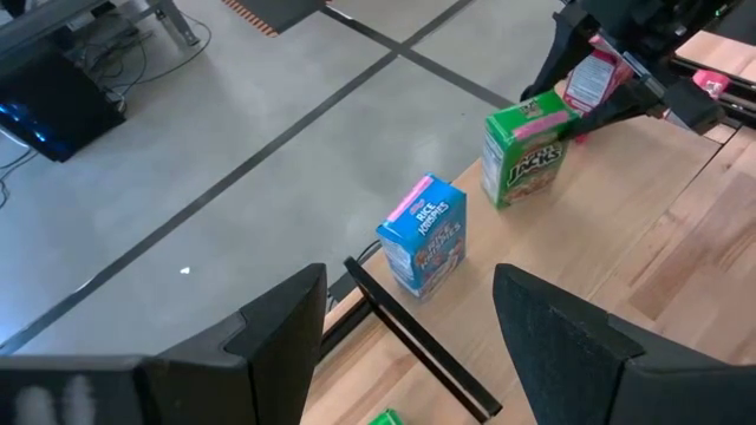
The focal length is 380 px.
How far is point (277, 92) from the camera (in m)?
2.244
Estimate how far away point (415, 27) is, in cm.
234.2
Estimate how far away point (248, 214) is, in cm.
181.5
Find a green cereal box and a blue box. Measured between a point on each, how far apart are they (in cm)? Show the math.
Green cereal box: pixel (523, 151), depth ≈ 36.4 cm
Blue box: pixel (421, 231), depth ≈ 30.8 cm
Offset in the image plane ≈ 12.8 cm
Depth offset = 36.4 - 30.8 = 5.6 cm
Distance = √(offset in the image plane² + depth offset²) = √(12.8² + 5.6²) = 14.0 cm
